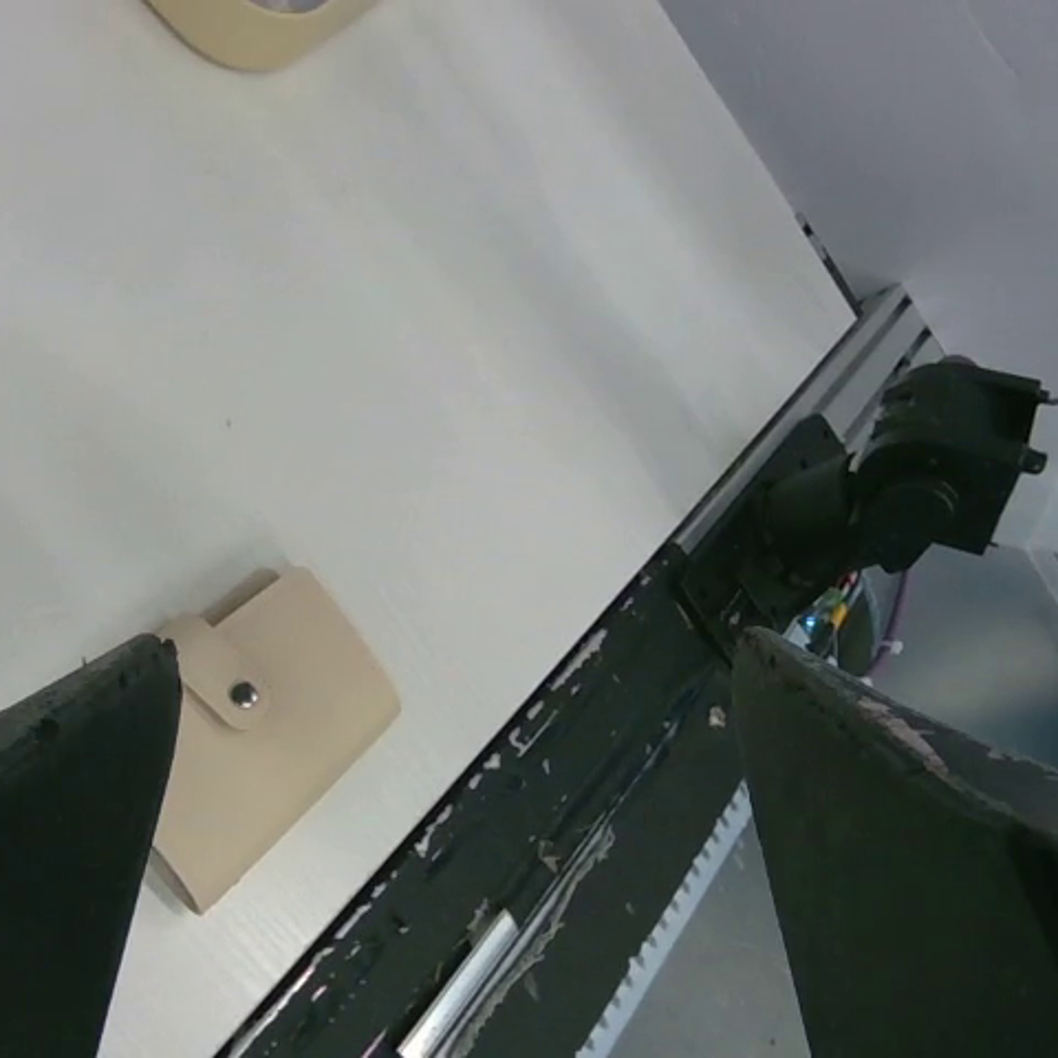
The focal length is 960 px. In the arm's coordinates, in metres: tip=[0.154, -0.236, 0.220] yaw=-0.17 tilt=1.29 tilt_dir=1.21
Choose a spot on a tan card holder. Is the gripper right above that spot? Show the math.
Tan card holder: pixel (289, 695)
Spot straight below the gripper: (109, 772)
Offset right in the image ≈ 0.056 m
Offset up in the image ≈ 0.028 m
Image right, in the arm's axes = (cos(yaw), sin(yaw)) = (cos(-0.17), sin(-0.17)) = (0.986, -0.169)
Image up, in the arm's axes = (-sin(yaw), cos(yaw)) = (0.169, 0.986)
Move = offset right × image right + offset up × image up = 0.056 × (0.986, -0.169) + 0.028 × (0.169, 0.986) = (0.060, 0.018) m
New position = tip + move = (0.154, -0.236) + (0.060, 0.018) = (0.214, -0.218) m
Distance to move = √(0.060² + 0.018²) = 0.063 m
Lined up (within 0.02 m)? 0.063 ≥ 0.02, so no
